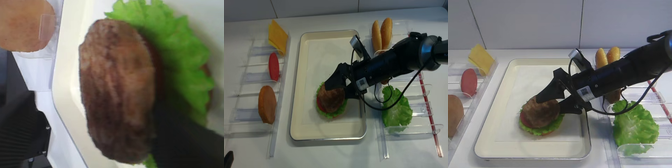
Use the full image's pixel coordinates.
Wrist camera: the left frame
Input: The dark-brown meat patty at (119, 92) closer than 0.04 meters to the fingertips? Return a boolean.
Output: true
